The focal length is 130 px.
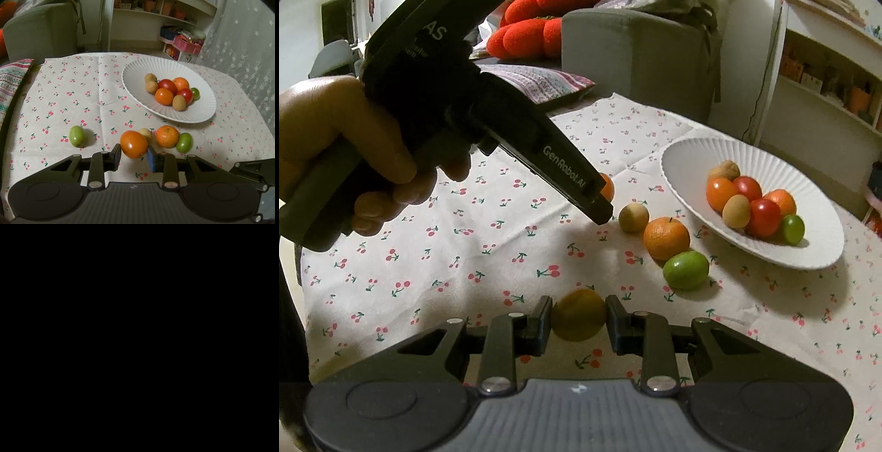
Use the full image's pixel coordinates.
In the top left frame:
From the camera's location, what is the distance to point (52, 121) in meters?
0.201

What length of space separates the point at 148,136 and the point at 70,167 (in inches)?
5.30

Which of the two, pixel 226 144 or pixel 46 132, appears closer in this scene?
pixel 46 132

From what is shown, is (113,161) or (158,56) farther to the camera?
(158,56)

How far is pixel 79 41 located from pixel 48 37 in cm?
87.8

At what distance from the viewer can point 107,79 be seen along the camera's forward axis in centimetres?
28.6

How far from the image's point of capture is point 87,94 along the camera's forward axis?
253mm

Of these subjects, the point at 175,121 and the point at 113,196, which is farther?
the point at 175,121

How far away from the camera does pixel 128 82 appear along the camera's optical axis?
23.4cm

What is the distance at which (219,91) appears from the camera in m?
0.354

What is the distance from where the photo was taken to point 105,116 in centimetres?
22.6

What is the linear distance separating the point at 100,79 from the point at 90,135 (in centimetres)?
15.0

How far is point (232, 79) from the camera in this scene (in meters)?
0.443

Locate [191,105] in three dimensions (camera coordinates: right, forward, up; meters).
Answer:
(0.121, 0.247, 0.026)

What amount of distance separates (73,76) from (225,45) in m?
1.089

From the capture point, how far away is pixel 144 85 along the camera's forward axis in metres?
0.266

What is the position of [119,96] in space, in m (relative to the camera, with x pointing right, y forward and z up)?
(-0.029, 0.261, 0.045)
